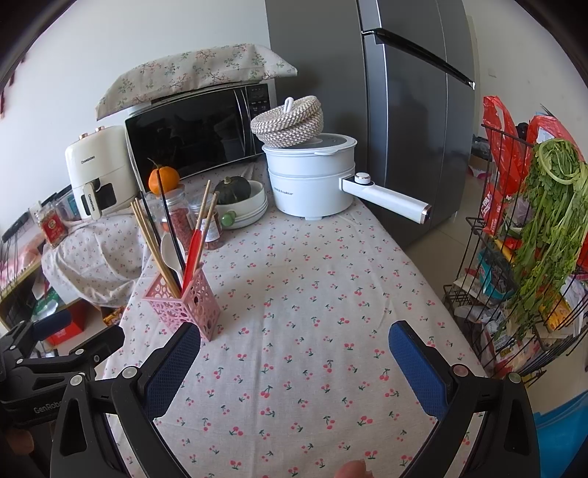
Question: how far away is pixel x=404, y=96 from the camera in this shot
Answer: 45.8 cm

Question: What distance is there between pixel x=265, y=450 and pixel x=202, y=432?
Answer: 8.2 cm

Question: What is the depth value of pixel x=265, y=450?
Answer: 18.6 cm

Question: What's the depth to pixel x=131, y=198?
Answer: 59.0 cm

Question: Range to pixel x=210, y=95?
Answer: 49.1 cm

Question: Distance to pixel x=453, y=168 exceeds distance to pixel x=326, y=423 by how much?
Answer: 60.1 cm

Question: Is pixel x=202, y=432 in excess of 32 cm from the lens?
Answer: no

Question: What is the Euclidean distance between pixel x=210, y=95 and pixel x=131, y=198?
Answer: 41.8 cm

